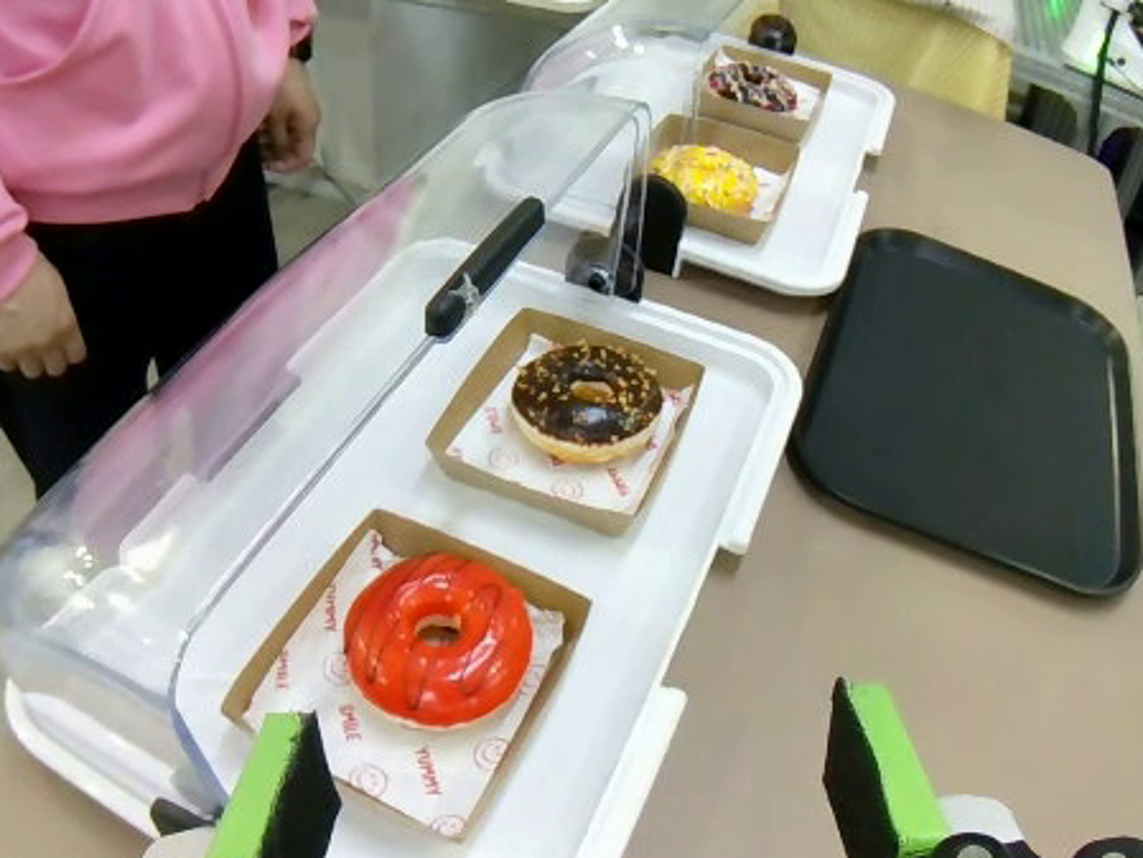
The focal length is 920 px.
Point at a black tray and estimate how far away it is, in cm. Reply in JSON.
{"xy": [968, 416], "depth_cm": 61.6}
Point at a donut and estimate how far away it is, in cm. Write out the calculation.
Position in the image: (436, 632)
Endpoints: (344, 641), (530, 641)
Span in the image = 530 - 344 = 186 px
True span ≈ 9.1 cm
Depth = focal length · true span / span in the image = 920 · 9.1 / 186 = 45.0 cm
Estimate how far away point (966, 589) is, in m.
0.511
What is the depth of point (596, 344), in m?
0.610
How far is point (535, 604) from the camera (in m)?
0.477
